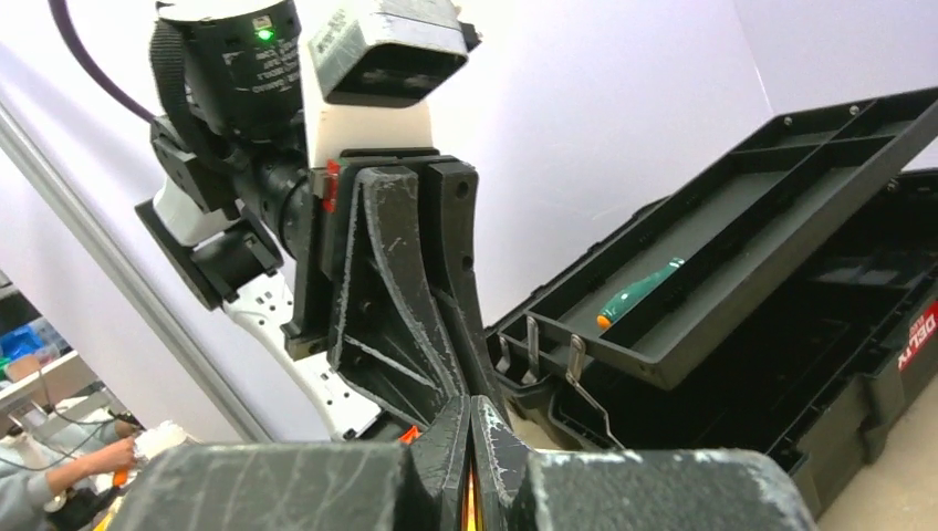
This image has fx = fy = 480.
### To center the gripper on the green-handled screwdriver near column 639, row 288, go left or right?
right

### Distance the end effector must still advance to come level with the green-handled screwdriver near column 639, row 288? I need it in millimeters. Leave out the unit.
170

